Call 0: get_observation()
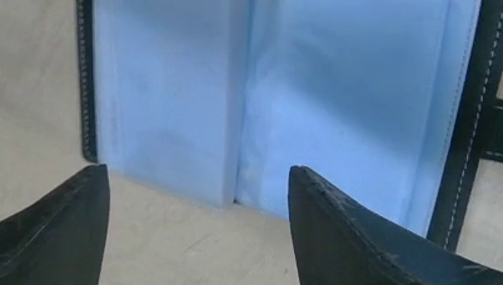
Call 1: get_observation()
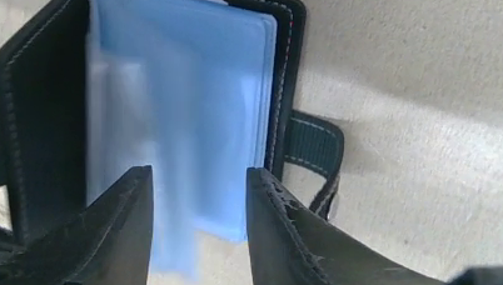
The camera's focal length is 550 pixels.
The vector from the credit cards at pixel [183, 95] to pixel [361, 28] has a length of 6 centimeters.
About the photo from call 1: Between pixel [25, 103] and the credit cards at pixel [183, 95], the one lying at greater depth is the credit cards at pixel [183, 95].
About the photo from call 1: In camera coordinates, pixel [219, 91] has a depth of 19 centimeters.
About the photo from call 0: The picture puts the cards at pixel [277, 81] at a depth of 19 centimeters.
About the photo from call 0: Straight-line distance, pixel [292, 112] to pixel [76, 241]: 10 centimeters.
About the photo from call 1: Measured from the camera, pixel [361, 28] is 17 centimeters away.
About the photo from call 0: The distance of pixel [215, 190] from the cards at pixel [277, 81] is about 5 centimeters.
